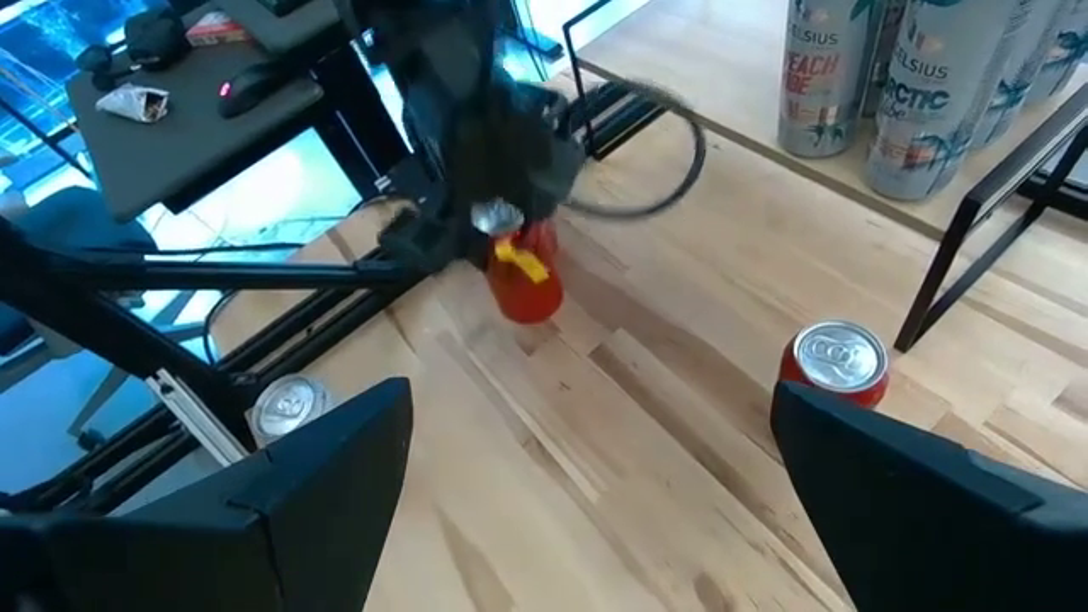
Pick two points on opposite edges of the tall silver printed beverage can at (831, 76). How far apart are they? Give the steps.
Physical size ≈ 5.1 cm
Opposite edges: (784, 72), (865, 80)
Size in pixels = √((865 - 784)² + (80 - 72)²) = 81 px
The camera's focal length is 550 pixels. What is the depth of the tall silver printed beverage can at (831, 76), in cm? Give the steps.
Depth = focal length × physical size / size in pixels = 550 × 5.1 / 81 = 34.6 cm
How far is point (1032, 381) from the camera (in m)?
0.426
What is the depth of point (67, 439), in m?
1.666
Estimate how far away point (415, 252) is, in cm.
37.5
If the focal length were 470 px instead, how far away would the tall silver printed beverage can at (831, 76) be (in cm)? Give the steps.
Depth = focal length × physical size / size in pixels = 470 × 5.1 / 81 = 29.6 cm
